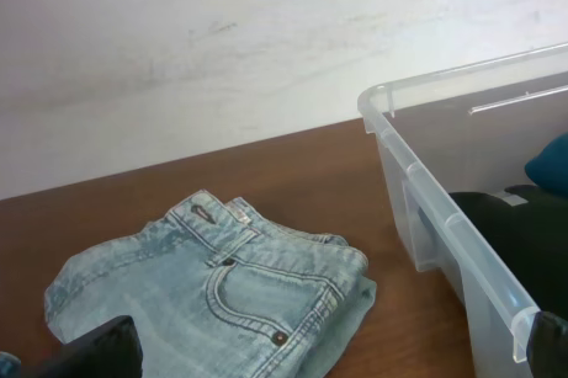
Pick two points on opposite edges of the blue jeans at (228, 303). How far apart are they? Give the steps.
True size ≈ 25.6 cm
Edge pixels: (46, 303), (372, 303)
Size in pixels = 372 − 46 = 326 px
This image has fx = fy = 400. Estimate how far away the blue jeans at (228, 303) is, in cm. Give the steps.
Depth = focal length × true size ÷ size in pixels = 400 × 25.6 ÷ 326 = 31.4 cm
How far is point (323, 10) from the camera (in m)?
0.55
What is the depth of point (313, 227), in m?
0.42
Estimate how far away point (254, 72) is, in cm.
57.8
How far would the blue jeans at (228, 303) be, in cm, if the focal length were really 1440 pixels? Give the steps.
Depth = focal length × true size ÷ size in pixels = 1440 × 25.6 ÷ 326 = 113.1 cm
